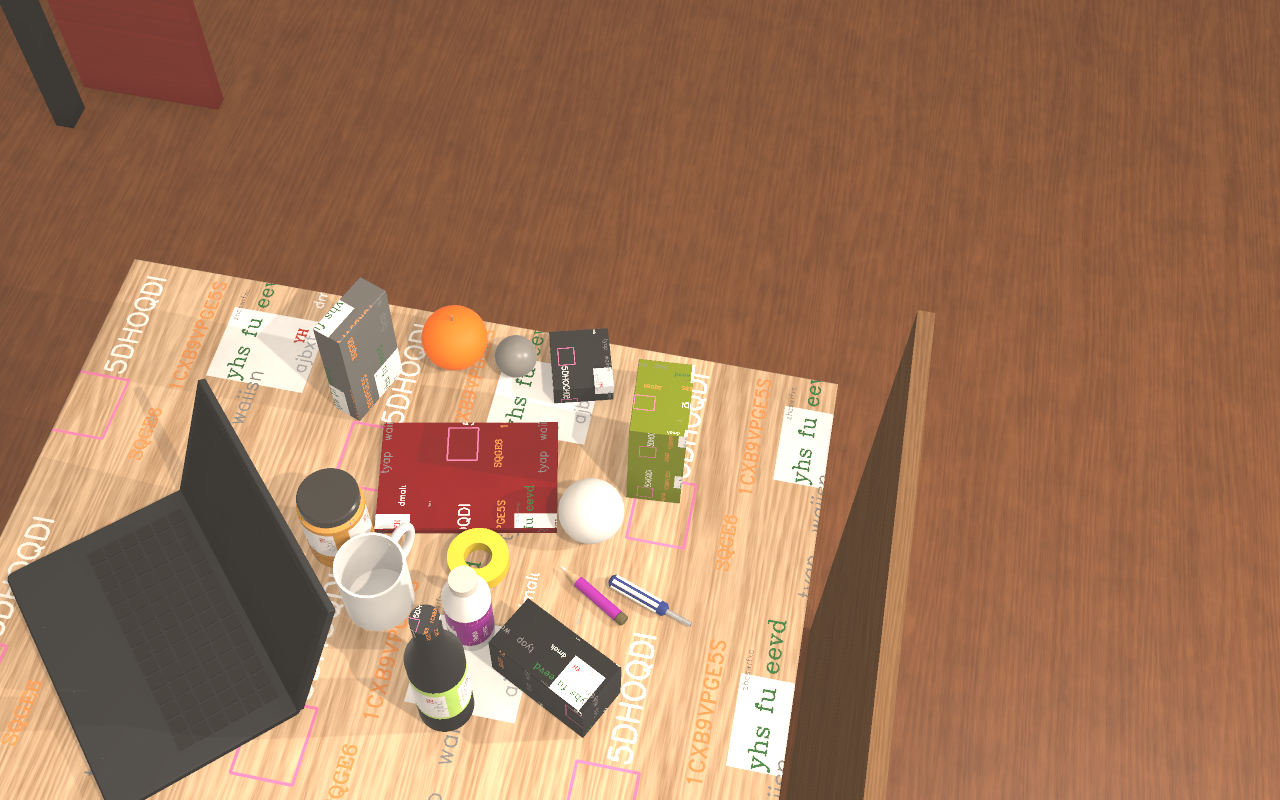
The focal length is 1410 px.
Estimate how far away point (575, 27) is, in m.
3.15
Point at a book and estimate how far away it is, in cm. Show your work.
Location: (468, 477)
Endpoints: (379, 478), (557, 478)
Apparent size = 557 - 379 = 178 px
True size ≈ 20.7 cm
Depth = focal length × true size / apparent size = 1410 × 20.7 / 178 = 164.0 cm
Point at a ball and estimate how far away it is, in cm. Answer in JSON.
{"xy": [515, 356], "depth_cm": 169.4}
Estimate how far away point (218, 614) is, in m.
1.55
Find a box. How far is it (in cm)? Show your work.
Location: (555, 667)
Endpoints: (503, 626), (607, 707)
Apparent size = √((607 - 503)² + (707 - 626)²) = 132 px
True size ≈ 13.8 cm
Depth = focal length × true size / apparent size = 1410 × 13.8 / 132 = 147.4 cm
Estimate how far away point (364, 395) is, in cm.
167.1
